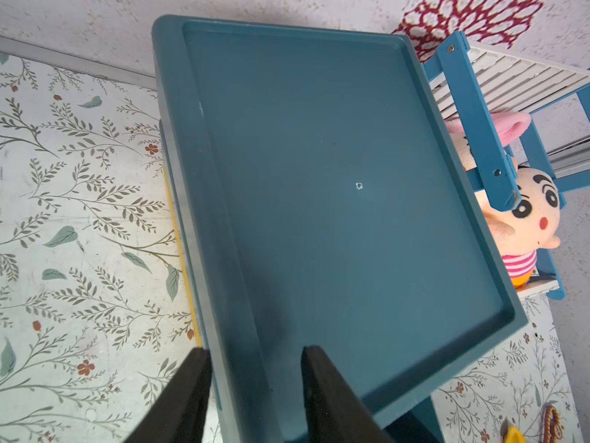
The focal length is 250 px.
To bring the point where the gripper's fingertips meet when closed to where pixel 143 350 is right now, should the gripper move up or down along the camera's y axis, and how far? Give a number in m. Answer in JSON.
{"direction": "down", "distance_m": 0.085}

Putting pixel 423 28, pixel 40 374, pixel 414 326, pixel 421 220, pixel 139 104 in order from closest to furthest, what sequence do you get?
pixel 414 326 → pixel 421 220 → pixel 40 374 → pixel 139 104 → pixel 423 28

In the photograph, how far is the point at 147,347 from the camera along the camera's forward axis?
25.9 cm

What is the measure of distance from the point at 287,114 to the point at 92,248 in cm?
26.7

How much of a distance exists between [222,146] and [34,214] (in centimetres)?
27.8

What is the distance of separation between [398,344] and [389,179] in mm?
86

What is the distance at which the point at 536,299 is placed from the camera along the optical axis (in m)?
0.601

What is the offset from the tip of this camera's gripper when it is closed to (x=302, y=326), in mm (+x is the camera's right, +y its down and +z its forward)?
(15, -6, 17)

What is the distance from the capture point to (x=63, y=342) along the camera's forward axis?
0.739 ft

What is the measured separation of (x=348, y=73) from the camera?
16.8 centimetres

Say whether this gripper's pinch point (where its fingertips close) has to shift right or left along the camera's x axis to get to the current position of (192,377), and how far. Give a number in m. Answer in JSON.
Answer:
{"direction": "left", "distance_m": 0.017}

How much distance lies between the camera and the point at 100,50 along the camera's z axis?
30.2 centimetres

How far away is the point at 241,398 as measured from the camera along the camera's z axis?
8.9 centimetres

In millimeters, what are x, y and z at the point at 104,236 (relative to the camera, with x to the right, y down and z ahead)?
(-222, 17, 263)

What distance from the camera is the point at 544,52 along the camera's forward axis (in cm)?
39.6

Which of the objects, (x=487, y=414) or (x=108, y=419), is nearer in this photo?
(x=108, y=419)

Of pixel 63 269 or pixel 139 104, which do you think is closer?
pixel 63 269

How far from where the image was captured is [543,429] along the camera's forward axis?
511 millimetres

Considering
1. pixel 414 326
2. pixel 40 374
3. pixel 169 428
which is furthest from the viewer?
pixel 40 374

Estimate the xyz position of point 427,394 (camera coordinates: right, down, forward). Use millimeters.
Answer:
(61, 76, 127)

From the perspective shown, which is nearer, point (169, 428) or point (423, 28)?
point (169, 428)

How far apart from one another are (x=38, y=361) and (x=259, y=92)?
31.6 cm

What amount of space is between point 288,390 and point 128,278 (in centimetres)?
25.0

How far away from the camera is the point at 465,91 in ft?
0.874

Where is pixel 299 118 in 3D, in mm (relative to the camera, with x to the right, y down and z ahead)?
(1, -55, 142)

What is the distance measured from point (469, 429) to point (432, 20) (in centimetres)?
55.9

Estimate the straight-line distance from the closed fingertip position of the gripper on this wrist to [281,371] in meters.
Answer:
0.013
